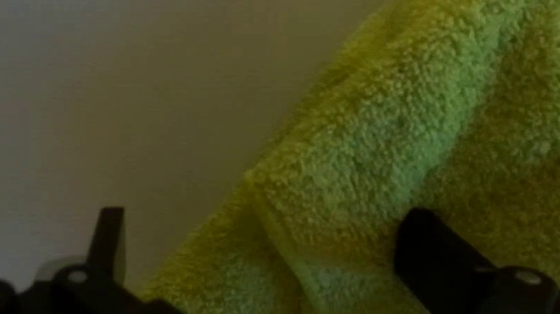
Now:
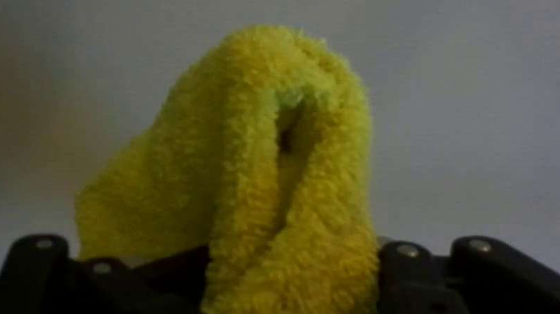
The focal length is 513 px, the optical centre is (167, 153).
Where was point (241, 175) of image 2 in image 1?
moved
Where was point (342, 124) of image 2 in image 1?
moved
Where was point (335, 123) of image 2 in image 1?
moved
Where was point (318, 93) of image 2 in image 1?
moved
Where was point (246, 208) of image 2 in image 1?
moved
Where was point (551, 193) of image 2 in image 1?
out of view
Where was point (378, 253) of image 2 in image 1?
on the gripper
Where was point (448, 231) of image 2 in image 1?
out of view
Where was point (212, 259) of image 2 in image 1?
on the gripper
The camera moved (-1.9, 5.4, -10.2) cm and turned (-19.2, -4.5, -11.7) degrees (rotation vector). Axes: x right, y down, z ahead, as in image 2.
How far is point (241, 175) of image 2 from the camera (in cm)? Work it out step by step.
Match in image 1: it moved, so can't triangulate
Depth by eye ~ 12.2 cm
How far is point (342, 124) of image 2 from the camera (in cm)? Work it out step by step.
Match in image 1: it moved, so can't triangulate
Depth by eye ~ 12.3 cm
